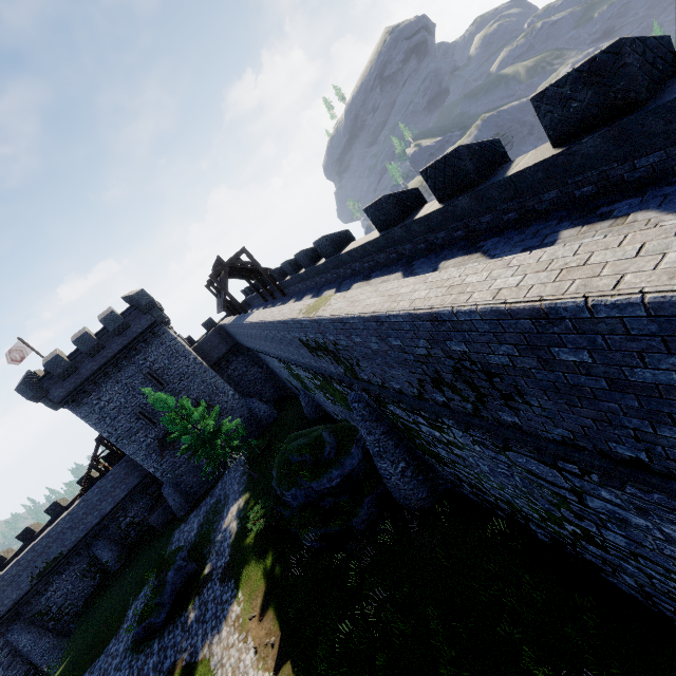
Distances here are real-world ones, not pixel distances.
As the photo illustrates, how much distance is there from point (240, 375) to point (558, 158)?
111ft

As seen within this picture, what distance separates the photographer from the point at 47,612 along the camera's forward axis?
30344mm

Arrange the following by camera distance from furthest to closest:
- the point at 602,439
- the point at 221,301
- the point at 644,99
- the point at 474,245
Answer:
the point at 221,301 → the point at 474,245 → the point at 644,99 → the point at 602,439

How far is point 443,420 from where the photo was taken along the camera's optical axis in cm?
891

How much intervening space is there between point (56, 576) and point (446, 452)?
39219mm

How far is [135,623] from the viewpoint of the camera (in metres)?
21.8

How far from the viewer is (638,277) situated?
2516 millimetres

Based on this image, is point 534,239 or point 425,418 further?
point 425,418

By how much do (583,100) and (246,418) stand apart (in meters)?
33.1

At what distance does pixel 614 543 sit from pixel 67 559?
41.8 meters

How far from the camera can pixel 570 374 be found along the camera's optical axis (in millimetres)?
3441

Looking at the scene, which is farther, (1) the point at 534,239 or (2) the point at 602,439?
(1) the point at 534,239

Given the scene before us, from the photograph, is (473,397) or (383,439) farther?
(383,439)

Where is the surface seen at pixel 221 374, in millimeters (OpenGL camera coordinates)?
(-12118, -3784, -35094)

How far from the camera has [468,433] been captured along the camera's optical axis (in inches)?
325

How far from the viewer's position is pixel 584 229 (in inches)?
214

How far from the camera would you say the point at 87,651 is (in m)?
28.6

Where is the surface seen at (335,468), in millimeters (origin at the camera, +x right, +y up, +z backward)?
(-130, -6446, -16703)

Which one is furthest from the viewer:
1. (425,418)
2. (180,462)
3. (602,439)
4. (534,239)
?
(180,462)

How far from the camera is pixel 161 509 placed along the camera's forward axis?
31672mm

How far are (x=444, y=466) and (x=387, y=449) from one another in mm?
2404

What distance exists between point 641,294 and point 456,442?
779 cm

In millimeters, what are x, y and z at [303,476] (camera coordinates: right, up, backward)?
(-1792, -7249, -17641)
